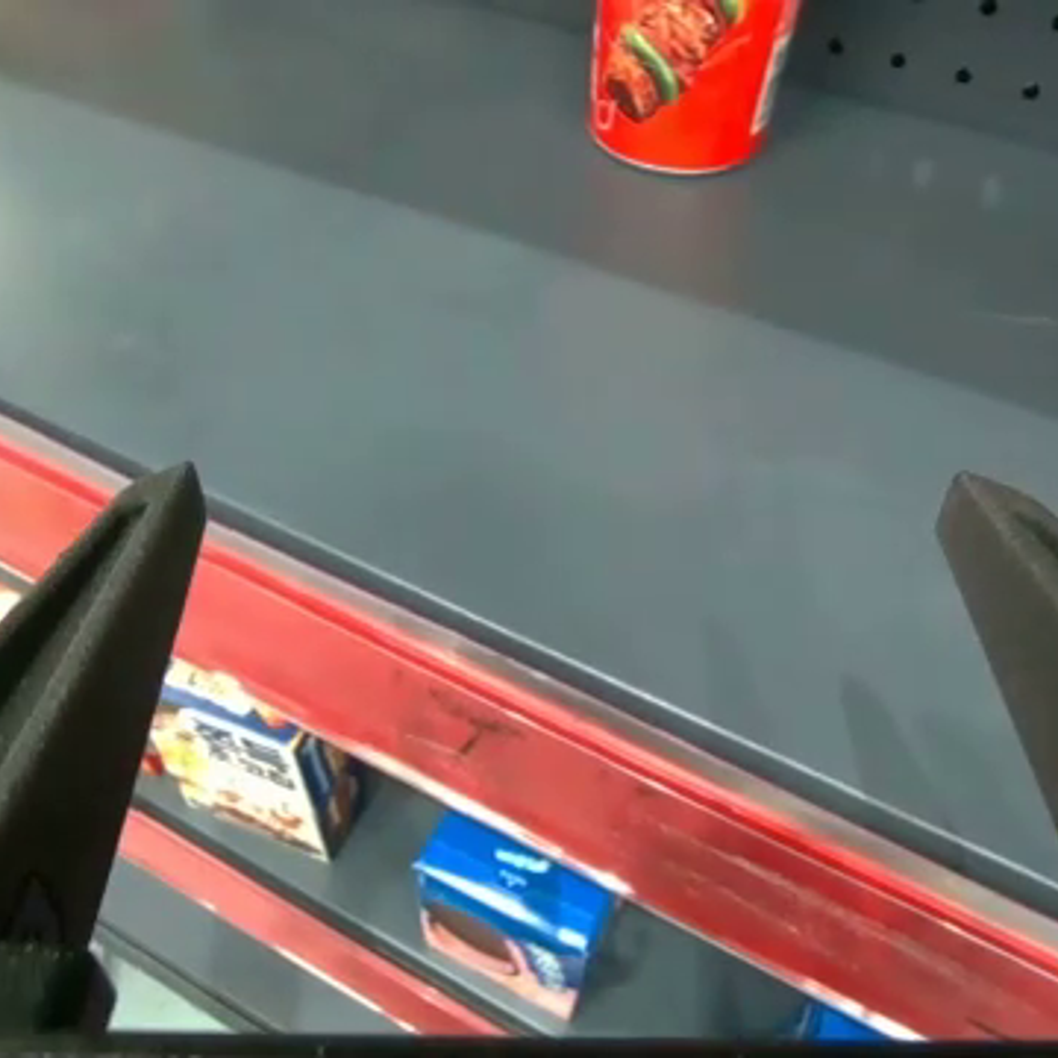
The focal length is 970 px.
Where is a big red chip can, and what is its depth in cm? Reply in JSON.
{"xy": [686, 54], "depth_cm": 33.4}
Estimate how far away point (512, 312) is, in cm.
31.2
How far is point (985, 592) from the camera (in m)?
0.113
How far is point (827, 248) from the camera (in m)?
0.336
